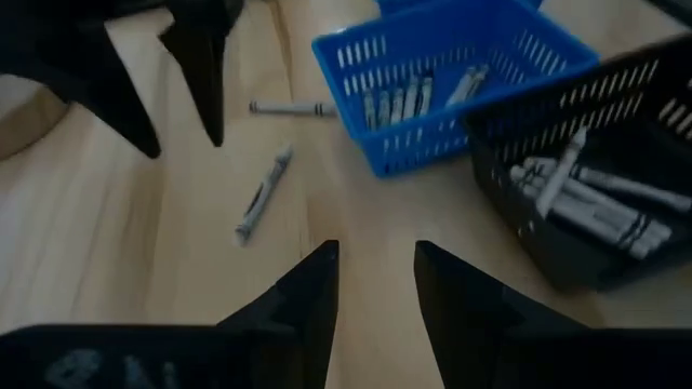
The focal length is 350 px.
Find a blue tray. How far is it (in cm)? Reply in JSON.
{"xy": [454, 86], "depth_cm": 28.2}
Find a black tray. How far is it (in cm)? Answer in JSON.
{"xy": [606, 184], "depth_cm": 20.9}
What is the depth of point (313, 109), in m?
0.296
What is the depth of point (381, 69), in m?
0.282
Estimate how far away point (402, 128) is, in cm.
19.6
